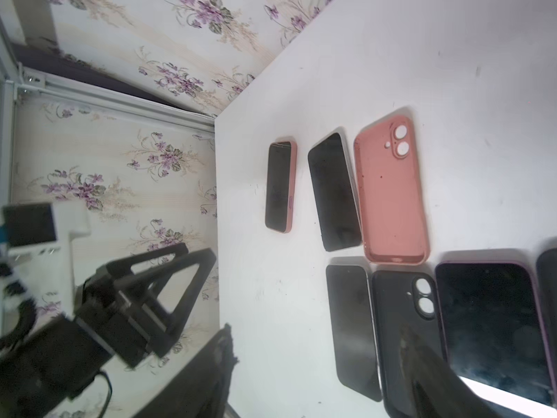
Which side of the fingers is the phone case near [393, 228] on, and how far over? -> 9.2 cm to the right
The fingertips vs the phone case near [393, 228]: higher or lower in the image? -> lower
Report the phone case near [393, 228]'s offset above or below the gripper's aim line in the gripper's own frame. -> 5.1 cm down
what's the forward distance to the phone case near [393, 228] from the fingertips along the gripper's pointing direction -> 16.7 cm
